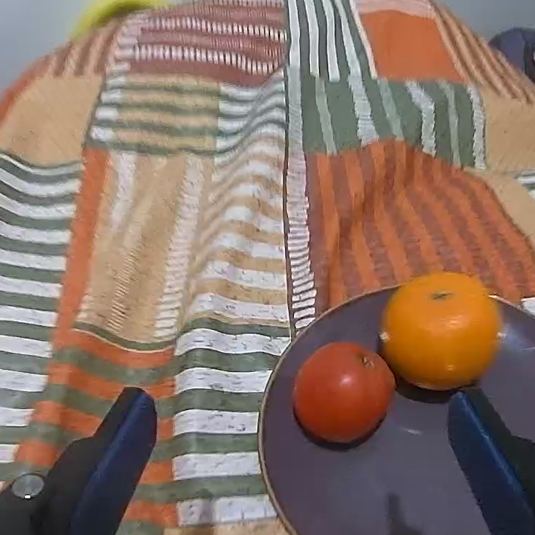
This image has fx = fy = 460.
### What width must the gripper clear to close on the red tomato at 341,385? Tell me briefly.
5cm wide.

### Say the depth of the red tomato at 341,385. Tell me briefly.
Approximately 20cm.

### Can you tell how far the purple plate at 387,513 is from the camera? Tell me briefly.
Looks like 20cm.

